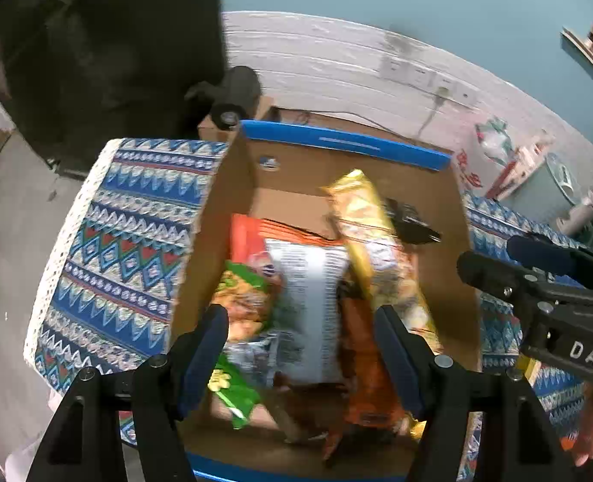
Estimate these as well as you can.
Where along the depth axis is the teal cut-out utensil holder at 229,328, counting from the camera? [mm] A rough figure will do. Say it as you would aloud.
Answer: not visible
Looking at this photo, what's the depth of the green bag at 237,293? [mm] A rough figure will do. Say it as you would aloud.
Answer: one hundred ninety-four millimetres
